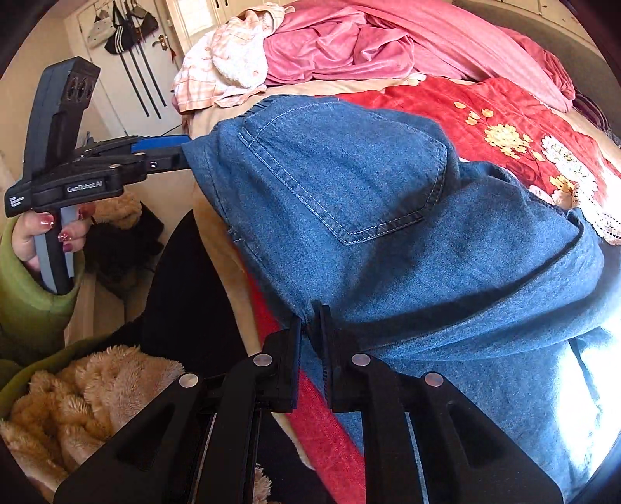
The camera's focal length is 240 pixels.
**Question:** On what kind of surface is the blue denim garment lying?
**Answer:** A surface covered with fabrics

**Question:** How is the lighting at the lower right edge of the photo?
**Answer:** The lower right edge is brightly lit and partly overexposed.

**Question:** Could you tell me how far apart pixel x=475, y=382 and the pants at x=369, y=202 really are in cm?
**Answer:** About 11.3 cm, straight-line.

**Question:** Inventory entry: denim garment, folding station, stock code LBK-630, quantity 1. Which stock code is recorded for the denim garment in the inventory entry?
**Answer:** LBK-630

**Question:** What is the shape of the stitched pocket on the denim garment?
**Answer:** Five-sided, with a pointed bottom

